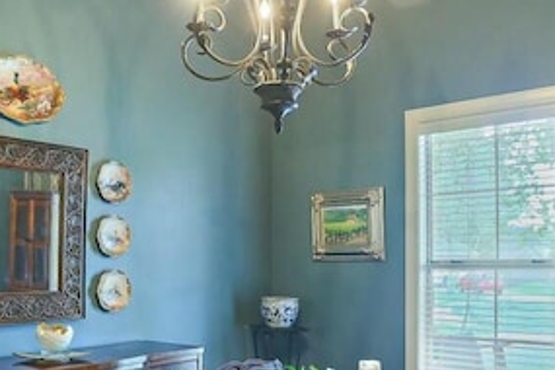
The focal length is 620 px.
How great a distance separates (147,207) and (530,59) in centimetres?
233

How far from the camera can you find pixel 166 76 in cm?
392

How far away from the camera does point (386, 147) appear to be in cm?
414

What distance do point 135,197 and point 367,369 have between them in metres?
1.92

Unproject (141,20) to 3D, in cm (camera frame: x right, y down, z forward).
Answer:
(-82, -96, 377)

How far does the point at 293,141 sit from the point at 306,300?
1161mm

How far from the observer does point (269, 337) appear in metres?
4.31

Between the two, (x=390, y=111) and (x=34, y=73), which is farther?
(x=390, y=111)

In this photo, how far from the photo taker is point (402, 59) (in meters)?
4.13

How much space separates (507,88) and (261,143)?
170 centimetres

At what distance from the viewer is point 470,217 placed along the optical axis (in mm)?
3787

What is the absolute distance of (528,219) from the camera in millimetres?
3595

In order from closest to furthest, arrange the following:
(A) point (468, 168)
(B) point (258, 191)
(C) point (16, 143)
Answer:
(C) point (16, 143), (A) point (468, 168), (B) point (258, 191)

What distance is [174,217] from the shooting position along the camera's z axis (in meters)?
3.88

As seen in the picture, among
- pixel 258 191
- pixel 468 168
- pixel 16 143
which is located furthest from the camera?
pixel 258 191

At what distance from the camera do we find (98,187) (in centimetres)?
340

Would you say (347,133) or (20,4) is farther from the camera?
(347,133)

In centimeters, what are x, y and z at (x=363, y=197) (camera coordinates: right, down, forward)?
(55, 10, 416)

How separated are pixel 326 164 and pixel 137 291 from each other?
1.62 m

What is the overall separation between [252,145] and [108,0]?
1438 mm

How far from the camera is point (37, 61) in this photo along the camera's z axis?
3.18 meters

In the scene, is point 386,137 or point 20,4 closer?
point 20,4

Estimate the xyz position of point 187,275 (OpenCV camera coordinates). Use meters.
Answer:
(-0.59, 0.59, 3.93)
